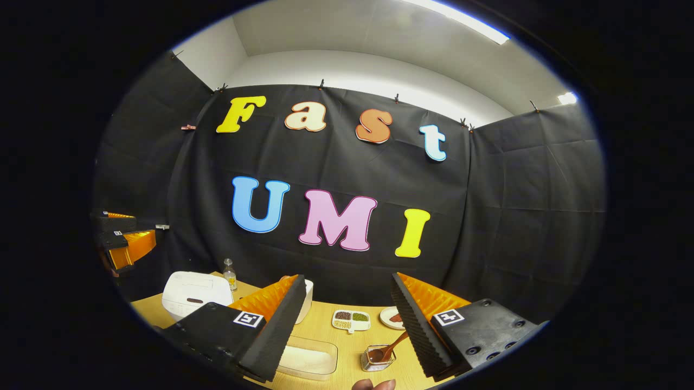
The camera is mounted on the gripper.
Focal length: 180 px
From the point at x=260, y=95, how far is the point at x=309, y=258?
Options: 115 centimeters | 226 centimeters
115 centimeters
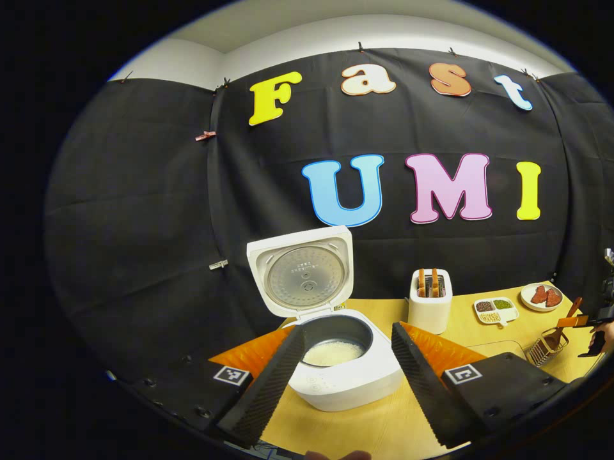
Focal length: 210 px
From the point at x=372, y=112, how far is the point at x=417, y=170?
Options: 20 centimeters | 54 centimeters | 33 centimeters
33 centimeters
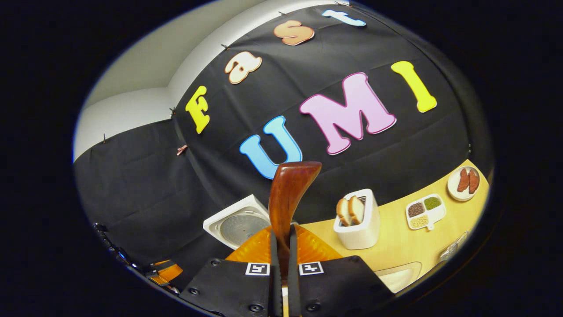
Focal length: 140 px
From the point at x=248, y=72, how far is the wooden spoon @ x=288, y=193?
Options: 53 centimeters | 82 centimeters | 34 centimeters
82 centimeters
